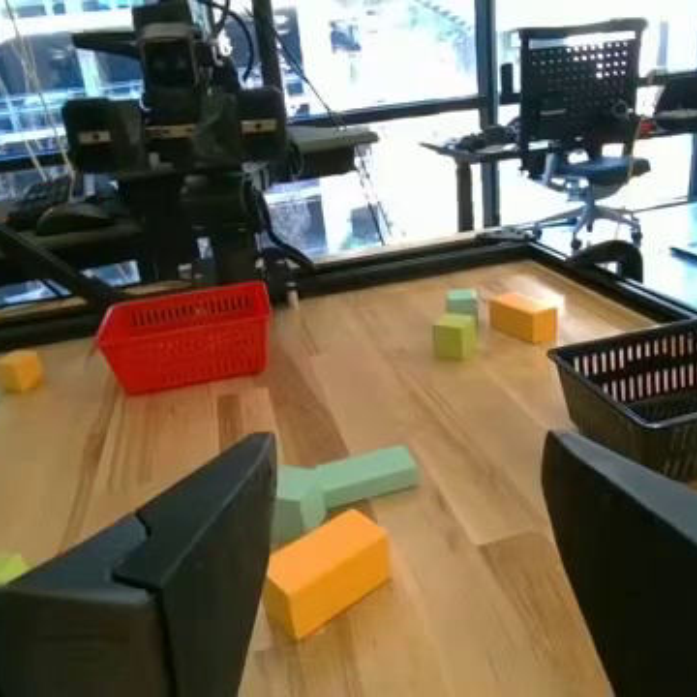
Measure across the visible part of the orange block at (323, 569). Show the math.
Actual span ≈ 4.0 cm
Opposite edges: (302, 536), (348, 606)
Apparent span = √((348 - 302)² + (606 - 536)²) = 84 px
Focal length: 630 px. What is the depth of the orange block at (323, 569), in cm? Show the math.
Depth = focal length · actual span / apparent span = 630 · 4.0 / 84 = 30.0 cm
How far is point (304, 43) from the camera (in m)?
3.32
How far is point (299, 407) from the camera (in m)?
0.51
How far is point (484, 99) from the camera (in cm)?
349.4
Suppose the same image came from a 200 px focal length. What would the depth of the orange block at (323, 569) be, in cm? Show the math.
Depth = focal length · actual span / apparent span = 200 · 4.0 / 84 = 9.5 cm
